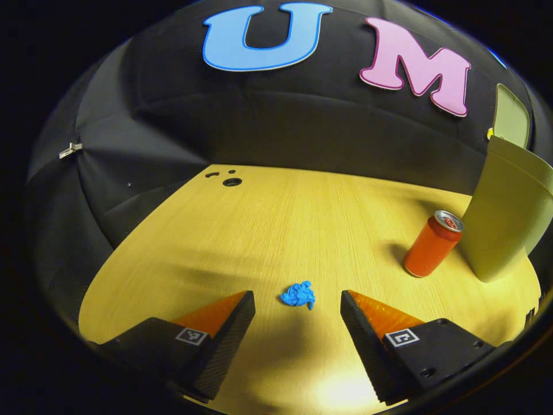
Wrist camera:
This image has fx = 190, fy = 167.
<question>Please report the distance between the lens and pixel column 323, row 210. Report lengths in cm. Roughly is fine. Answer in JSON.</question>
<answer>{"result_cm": 39}</answer>
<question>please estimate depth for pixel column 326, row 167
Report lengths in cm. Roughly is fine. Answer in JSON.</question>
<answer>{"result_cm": 54}</answer>
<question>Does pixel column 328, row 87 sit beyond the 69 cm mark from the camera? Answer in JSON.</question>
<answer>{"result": false}</answer>
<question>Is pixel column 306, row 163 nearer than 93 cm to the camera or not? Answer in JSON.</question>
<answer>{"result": true}</answer>
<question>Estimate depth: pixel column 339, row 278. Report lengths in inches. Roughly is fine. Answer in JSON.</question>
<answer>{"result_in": 9}</answer>
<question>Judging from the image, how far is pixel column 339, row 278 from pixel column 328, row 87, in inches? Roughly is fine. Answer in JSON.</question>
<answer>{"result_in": 18}</answer>
